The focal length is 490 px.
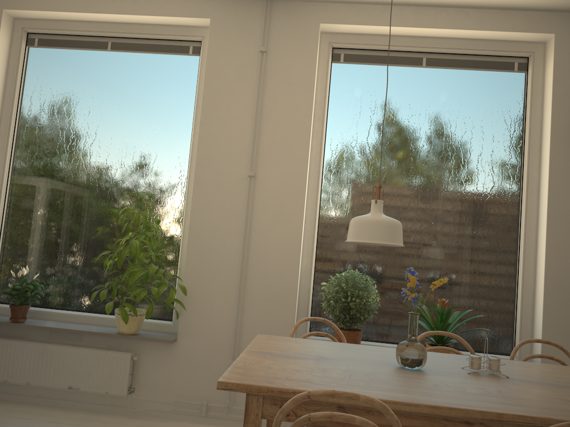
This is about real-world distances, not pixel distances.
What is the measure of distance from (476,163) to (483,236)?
1.65ft

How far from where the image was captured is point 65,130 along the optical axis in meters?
3.68

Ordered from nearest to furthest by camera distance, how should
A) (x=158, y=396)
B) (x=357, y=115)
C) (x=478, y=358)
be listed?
(x=478, y=358) < (x=158, y=396) < (x=357, y=115)

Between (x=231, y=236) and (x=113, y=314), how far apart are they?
1056mm

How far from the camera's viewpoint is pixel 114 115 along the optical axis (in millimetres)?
3657

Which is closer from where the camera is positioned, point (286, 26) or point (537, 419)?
point (537, 419)

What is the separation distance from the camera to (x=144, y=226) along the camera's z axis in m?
3.27

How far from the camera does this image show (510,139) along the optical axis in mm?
3398

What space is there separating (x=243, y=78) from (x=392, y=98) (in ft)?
3.46

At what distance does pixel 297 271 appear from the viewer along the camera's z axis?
10.7 ft

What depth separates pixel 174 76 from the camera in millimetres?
3643

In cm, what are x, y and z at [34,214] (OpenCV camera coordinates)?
(-185, 4, 364)

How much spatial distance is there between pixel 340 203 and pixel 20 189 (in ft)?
7.77

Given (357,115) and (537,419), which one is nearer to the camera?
(537,419)

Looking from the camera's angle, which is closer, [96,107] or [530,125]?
[530,125]

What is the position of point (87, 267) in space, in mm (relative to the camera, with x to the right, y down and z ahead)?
(-1430, 418, 3566)

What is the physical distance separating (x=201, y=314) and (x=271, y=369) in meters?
1.69

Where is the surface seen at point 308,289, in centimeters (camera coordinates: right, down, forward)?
(16, 55, 338)

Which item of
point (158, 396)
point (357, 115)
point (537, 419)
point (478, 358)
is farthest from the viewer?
point (357, 115)

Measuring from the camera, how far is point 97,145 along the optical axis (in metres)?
3.65

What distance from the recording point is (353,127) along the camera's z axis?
3497mm

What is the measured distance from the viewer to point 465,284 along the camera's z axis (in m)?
3.33

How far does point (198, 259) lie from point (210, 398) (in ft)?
2.99
